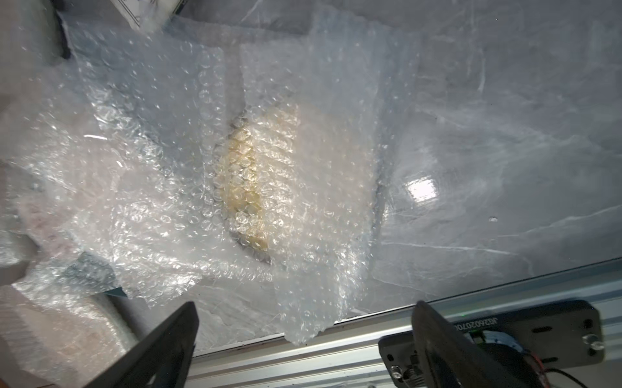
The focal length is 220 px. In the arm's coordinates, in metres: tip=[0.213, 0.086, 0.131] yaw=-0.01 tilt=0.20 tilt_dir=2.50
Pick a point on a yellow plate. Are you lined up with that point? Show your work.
Yellow plate: pixel (245, 188)
Where the gripper would land: (328, 201)
Gap right in the image ≈ -0.069 m
Gap up in the image ≈ 0.019 m
Image right, in the arm's axes = (cos(yaw), sin(yaw)) = (cos(-0.01), sin(-0.01)) = (1.000, -0.010)
Image up, in the arm's axes = (-sin(yaw), cos(yaw)) = (0.010, 1.000)
Move = gap right × image right + gap up × image up = -0.069 × (1.000, -0.010) + 0.019 × (0.010, 1.000) = (-0.069, 0.020) m
Goal = tip + move = (0.213, 0.086) + (-0.069, 0.020) = (0.144, 0.106) m
Distance to move = √((-0.069)² + 0.020²) = 0.072 m
Lined up (within 0.02 m)? 0.072 ≥ 0.02, so no
